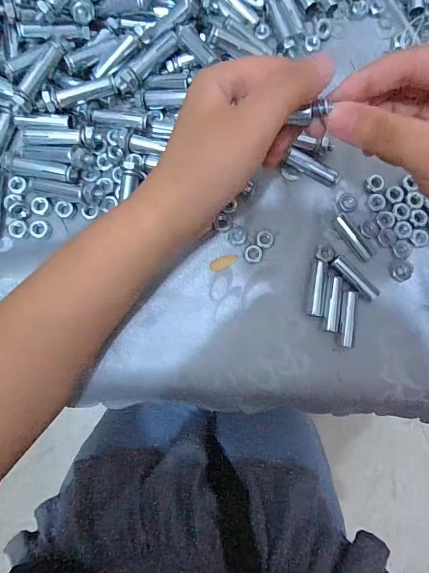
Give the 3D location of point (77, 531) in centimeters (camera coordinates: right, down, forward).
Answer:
(-13.6, 24.4, 36.6)

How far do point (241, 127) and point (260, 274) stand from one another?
0.399 feet

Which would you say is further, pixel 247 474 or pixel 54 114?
pixel 247 474

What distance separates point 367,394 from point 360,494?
894 mm

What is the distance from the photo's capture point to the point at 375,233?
271mm

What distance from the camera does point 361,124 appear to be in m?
0.18

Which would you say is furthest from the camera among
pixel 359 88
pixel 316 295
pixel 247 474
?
pixel 247 474

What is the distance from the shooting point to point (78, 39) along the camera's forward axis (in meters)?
0.28

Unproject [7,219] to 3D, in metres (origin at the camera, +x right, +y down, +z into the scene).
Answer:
(-0.147, -0.047, 0.261)

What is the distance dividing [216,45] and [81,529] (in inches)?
17.45

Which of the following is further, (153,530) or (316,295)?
(153,530)

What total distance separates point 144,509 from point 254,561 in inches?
4.66

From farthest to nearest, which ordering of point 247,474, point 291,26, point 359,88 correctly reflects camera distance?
point 247,474 → point 291,26 → point 359,88

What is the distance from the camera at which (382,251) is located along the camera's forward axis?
27.0cm

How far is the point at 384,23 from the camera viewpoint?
11.67 inches

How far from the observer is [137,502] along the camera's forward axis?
1.260ft

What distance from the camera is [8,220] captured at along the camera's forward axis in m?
0.26

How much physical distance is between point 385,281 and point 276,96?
163 millimetres

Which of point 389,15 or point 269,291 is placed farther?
point 389,15

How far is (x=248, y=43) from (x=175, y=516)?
42.8cm

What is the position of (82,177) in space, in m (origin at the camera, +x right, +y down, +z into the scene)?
(-0.095, -0.079, 0.265)

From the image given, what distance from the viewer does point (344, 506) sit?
0.96 m

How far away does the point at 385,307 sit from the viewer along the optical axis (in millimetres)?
264
